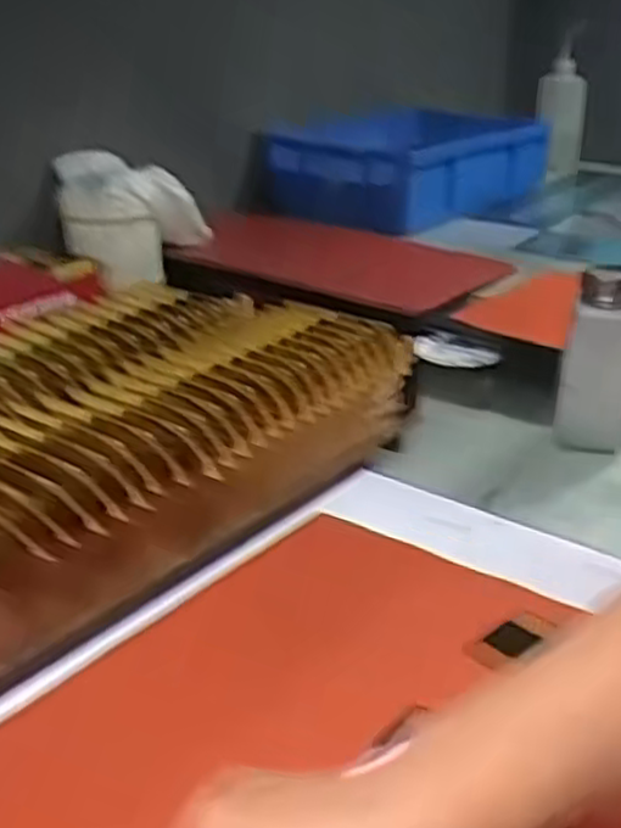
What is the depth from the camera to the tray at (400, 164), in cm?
122.0
